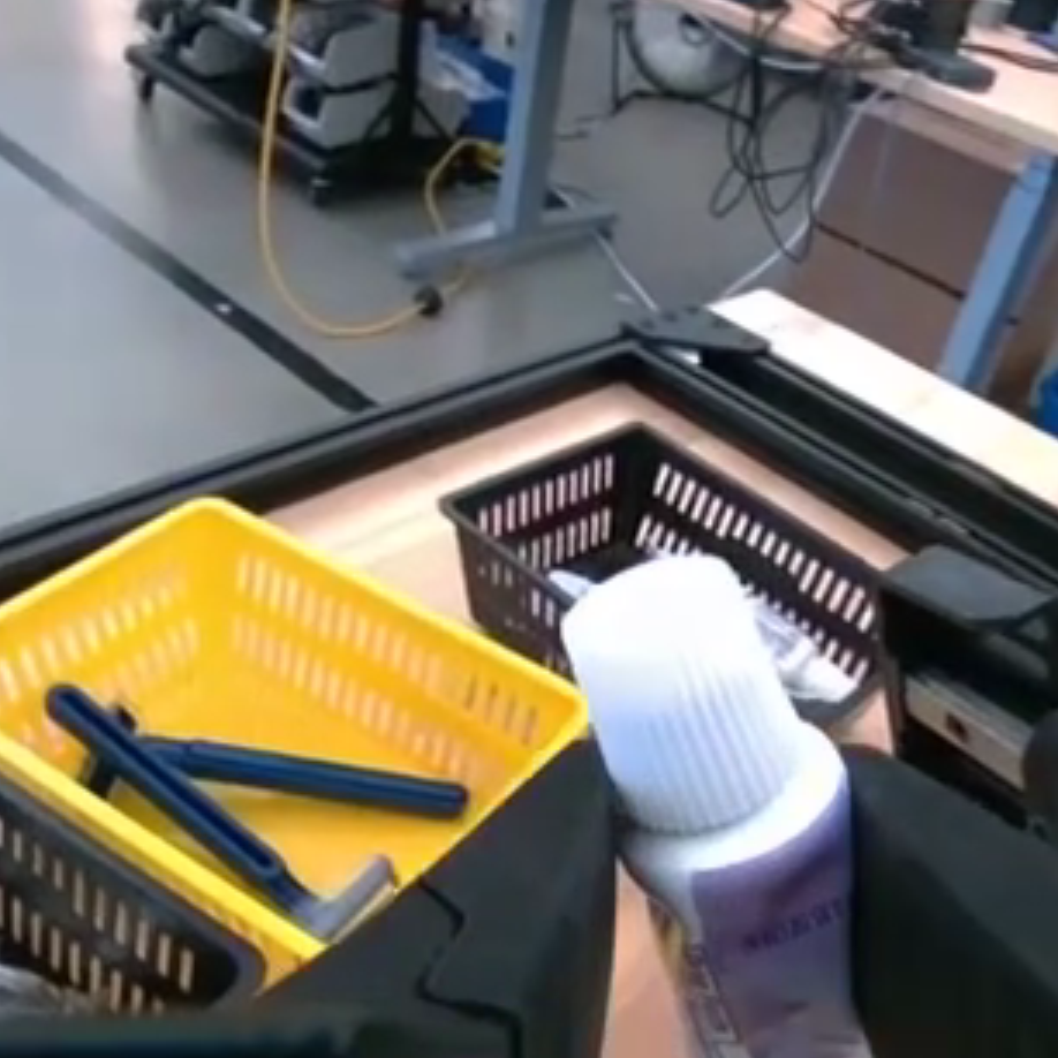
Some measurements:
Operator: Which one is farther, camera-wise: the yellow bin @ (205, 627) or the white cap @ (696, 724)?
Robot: The yellow bin.
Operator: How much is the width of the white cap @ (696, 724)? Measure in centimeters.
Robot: ~1.6 cm.
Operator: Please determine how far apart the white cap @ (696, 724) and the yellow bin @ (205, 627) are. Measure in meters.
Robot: ~0.318 m.
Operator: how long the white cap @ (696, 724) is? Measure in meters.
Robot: ~0.023 m.
